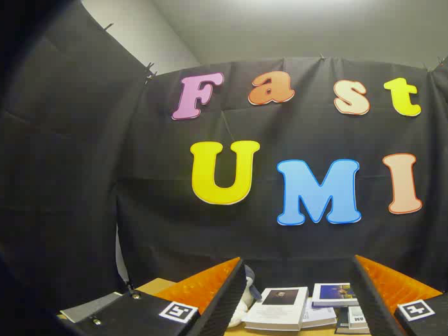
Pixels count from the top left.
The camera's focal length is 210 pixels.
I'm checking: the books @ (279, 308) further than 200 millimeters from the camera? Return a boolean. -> True
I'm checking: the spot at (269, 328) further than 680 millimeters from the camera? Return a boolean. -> False
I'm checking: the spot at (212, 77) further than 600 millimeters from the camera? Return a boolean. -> True
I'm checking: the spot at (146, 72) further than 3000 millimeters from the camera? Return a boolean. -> False
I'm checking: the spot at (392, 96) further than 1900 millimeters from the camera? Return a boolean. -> False
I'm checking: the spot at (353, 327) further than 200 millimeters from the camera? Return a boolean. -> True
